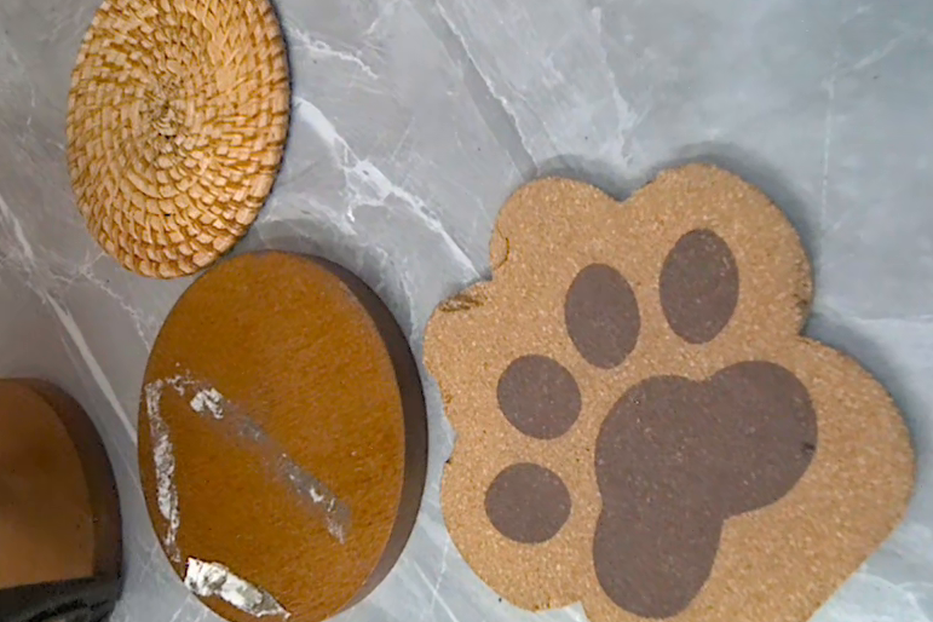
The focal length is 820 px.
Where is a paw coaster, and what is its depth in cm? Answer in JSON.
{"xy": [678, 478], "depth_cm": 19.7}
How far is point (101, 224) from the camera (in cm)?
29.5
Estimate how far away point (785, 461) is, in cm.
18.5
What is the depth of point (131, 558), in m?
0.292
